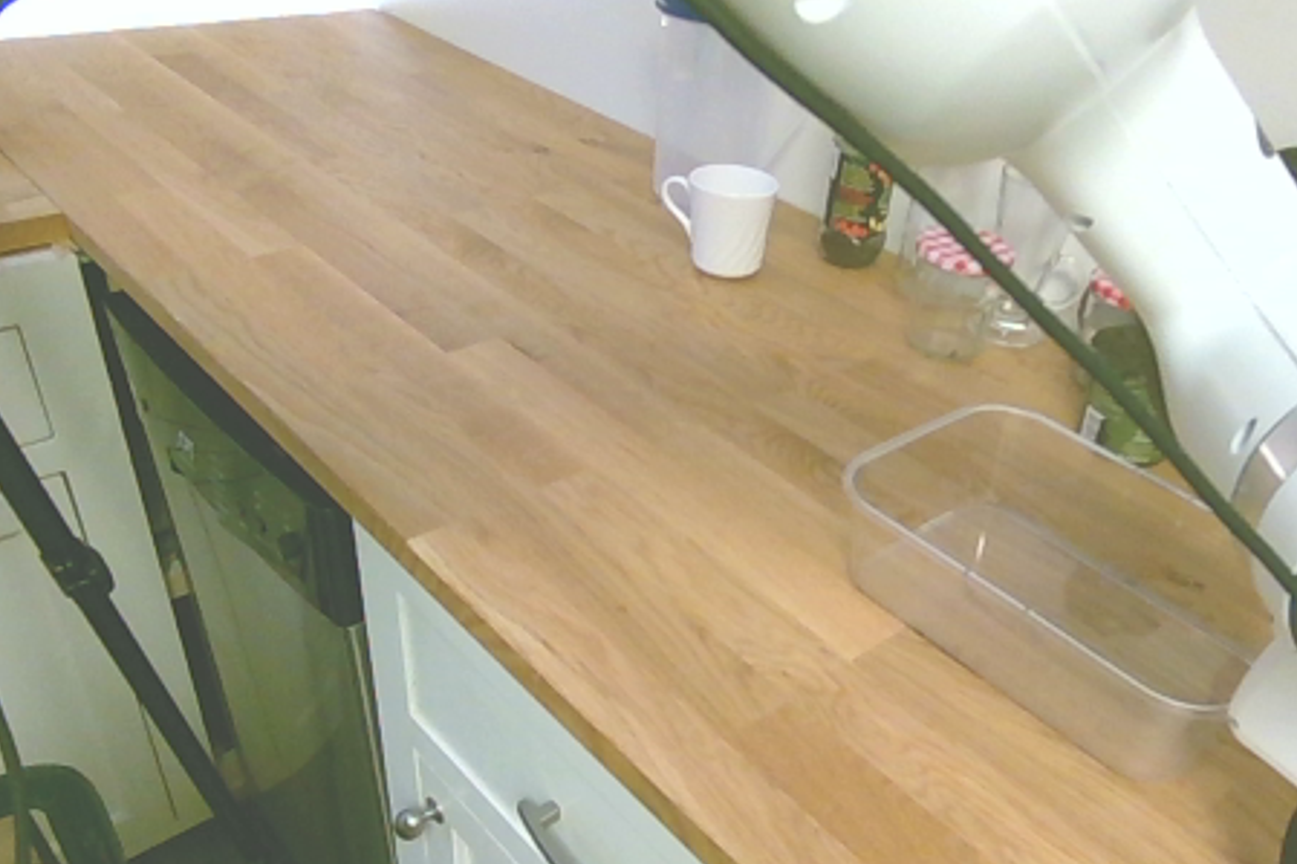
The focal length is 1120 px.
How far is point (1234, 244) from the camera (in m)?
0.36
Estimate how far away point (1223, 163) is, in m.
0.34
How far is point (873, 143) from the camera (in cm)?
23.7
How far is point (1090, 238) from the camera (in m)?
0.35
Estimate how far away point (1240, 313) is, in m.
0.37
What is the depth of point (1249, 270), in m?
0.36
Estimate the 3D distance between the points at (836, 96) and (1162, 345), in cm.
20.9
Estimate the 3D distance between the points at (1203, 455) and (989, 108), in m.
0.19
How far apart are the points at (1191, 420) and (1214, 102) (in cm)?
10.2
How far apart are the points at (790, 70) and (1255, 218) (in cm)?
20.0
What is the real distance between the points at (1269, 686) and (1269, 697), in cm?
0.6
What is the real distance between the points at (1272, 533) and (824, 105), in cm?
18.6
